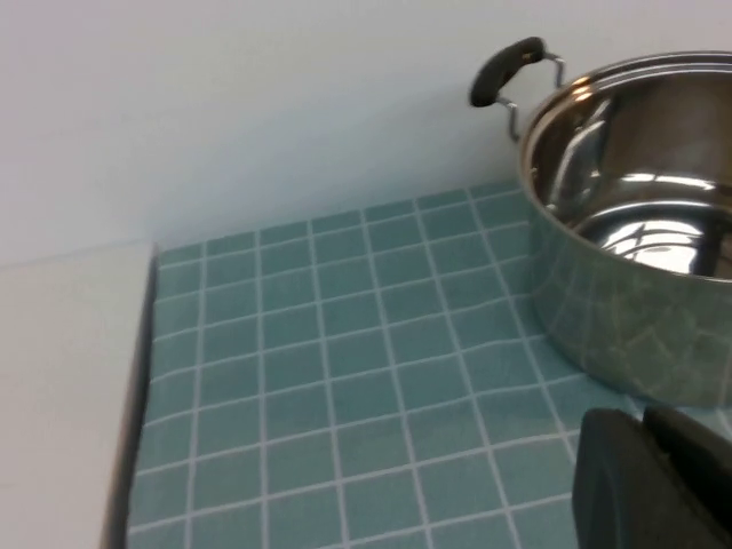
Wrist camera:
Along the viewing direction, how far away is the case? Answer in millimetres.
no case in view
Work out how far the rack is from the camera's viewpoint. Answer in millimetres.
rack not visible
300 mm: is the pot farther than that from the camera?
yes
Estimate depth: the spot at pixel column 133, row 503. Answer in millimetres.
465
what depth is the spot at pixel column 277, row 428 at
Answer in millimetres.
491
